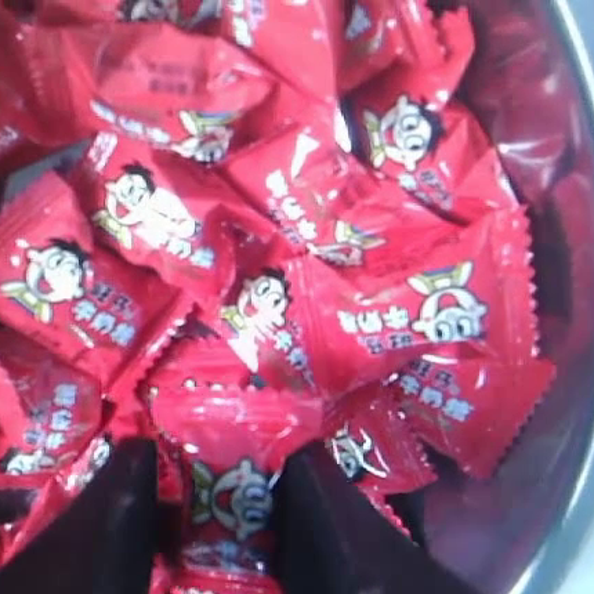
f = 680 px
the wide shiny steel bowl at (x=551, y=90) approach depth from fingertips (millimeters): 10
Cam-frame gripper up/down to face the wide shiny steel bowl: up
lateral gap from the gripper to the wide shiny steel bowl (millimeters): right by 52
